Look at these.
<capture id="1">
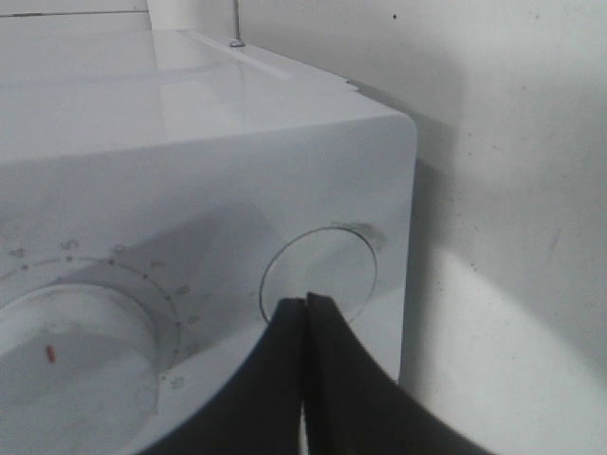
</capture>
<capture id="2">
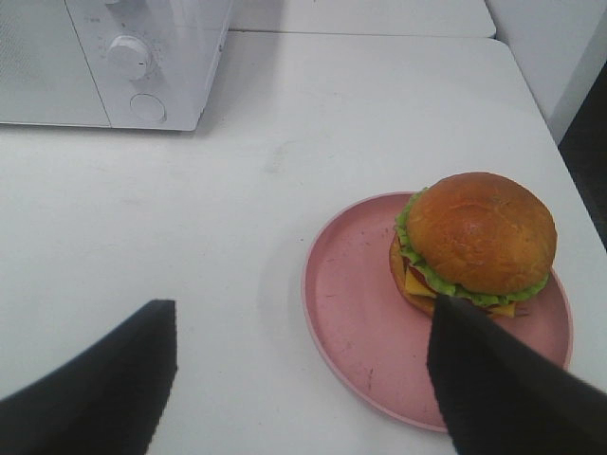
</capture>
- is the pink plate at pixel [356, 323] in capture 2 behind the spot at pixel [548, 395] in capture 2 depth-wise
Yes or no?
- Yes
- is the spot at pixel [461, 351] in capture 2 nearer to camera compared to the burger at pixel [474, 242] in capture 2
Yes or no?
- Yes
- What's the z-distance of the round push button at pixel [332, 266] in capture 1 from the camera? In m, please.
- Around 0.137 meters
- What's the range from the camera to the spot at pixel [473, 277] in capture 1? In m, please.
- Around 0.143 meters
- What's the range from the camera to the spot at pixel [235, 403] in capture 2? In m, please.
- Around 0.343 meters
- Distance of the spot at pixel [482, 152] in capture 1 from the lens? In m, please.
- Around 0.131 meters
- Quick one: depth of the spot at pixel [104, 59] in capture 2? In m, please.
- Around 0.460 meters
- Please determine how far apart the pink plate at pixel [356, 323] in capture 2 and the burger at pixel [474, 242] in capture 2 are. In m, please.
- Around 0.115 meters
